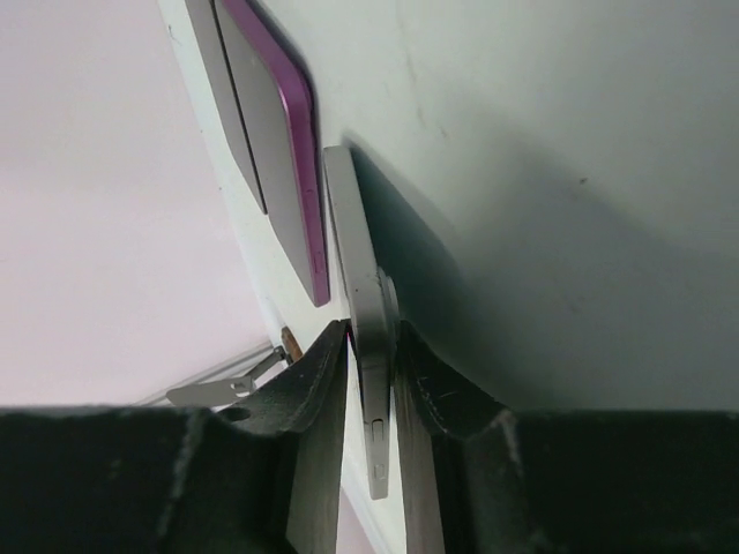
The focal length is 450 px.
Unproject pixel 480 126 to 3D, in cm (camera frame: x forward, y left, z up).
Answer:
(7.6, -1.8, 2.6)

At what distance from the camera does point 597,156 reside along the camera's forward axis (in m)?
0.058

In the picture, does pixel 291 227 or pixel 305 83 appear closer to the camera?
pixel 305 83

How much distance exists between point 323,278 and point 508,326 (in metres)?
0.139

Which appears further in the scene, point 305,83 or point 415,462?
point 305,83

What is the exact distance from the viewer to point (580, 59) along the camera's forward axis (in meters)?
0.054

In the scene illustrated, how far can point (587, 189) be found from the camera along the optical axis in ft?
0.202

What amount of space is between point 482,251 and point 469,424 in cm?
3.6

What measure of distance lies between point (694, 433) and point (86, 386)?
2.976 feet

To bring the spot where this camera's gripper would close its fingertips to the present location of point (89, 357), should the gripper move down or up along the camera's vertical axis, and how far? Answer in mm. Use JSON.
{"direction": "down", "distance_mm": 105}

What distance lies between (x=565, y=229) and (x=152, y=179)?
1.821 feet

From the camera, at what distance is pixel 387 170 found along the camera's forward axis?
11.5cm

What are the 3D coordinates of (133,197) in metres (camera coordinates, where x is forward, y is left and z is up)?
(0.534, 0.288, 0.098)

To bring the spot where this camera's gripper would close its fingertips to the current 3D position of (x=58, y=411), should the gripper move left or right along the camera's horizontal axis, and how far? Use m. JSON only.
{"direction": "left", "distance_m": 0.024}

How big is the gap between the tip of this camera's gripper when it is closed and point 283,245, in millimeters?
132

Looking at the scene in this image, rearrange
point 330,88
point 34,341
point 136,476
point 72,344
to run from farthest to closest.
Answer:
point 72,344 → point 34,341 → point 330,88 → point 136,476

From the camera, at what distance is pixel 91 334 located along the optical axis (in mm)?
672

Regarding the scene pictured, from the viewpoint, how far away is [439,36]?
0.248ft

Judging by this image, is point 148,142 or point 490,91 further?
point 148,142

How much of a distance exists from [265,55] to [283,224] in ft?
0.337

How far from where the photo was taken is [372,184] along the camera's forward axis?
0.127 metres

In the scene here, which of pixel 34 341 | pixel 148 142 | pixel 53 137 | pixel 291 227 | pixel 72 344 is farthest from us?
pixel 72 344

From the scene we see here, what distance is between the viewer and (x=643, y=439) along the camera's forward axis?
0.033 meters

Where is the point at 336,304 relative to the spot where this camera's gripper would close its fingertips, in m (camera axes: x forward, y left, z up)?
(0.086, 0.019, 0.004)

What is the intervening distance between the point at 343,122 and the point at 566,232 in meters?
0.080

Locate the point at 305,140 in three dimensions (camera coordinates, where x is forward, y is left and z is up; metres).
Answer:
(0.149, 0.023, 0.046)

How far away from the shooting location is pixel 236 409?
0.079 meters
